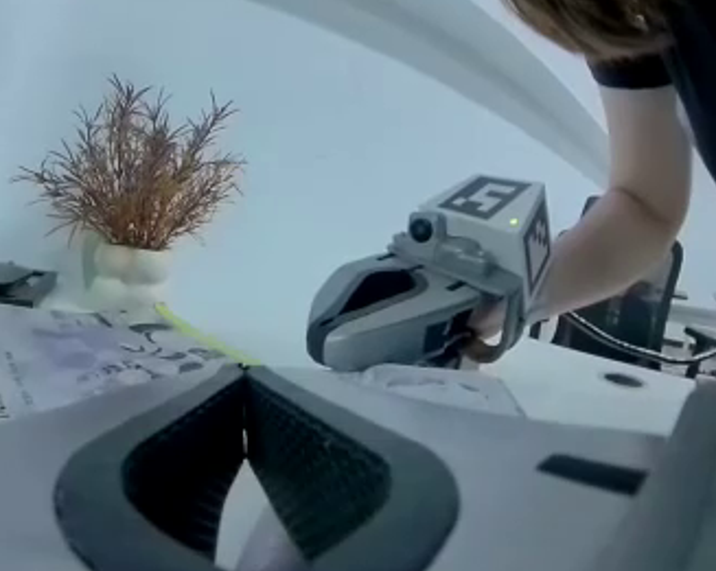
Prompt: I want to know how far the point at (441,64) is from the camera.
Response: Maybe 82 cm.

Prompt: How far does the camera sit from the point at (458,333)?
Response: Roughly 23 cm from the viewpoint.

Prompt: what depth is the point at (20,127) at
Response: Close to 29 cm.

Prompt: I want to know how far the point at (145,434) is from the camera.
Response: About 6 cm.

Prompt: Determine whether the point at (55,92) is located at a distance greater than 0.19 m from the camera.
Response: yep

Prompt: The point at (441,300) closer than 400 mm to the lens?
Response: yep

